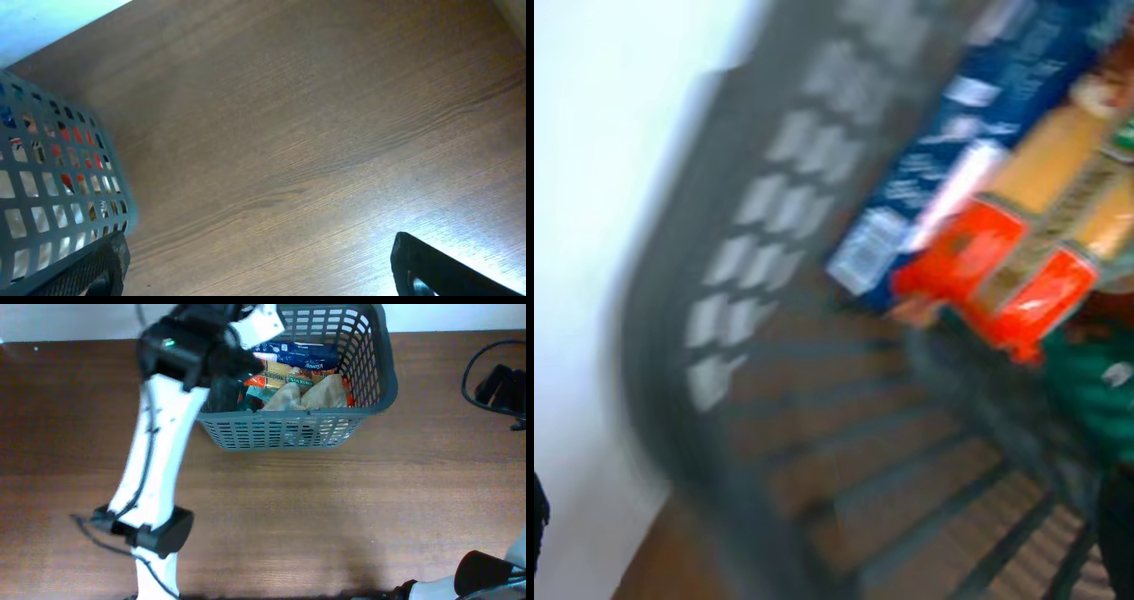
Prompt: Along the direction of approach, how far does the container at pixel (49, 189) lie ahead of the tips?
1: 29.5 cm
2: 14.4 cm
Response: 2

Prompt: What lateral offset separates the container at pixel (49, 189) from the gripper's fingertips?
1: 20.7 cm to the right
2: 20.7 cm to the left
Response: 2

